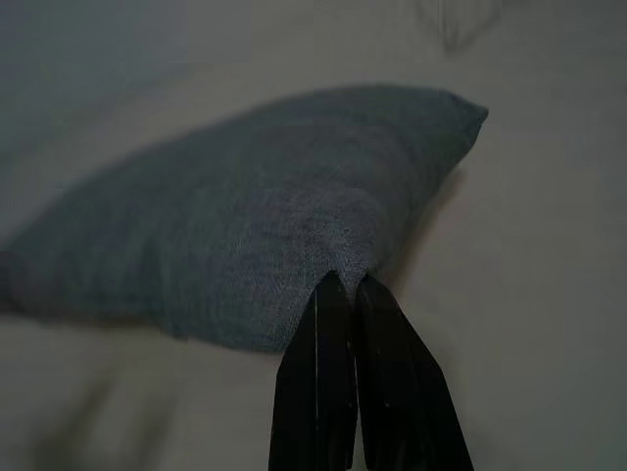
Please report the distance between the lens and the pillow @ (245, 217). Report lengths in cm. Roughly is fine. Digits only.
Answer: 16
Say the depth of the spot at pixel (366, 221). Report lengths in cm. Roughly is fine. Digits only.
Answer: 13
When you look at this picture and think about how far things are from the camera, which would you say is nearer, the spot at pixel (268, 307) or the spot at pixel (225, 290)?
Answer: spot at pixel (268, 307)
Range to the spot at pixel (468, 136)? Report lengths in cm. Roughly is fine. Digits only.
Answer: 29
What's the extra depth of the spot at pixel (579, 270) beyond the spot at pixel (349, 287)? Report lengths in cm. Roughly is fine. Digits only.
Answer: 20
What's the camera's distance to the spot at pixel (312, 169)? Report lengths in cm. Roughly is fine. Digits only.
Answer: 17
